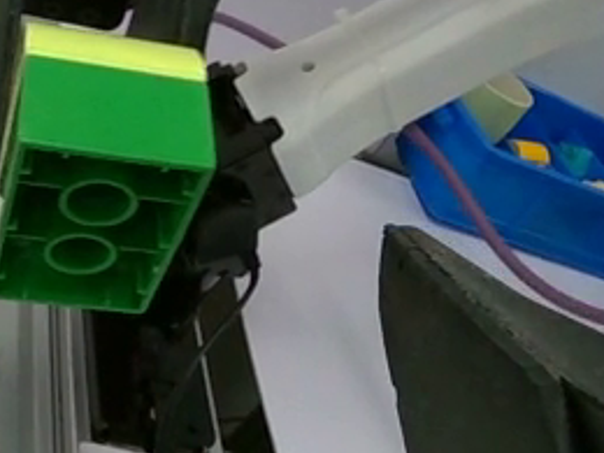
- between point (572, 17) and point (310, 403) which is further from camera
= point (310, 403)
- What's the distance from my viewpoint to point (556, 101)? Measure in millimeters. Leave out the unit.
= 997
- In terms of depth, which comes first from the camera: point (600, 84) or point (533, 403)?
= point (533, 403)
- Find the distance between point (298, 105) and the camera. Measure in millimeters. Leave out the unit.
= 451
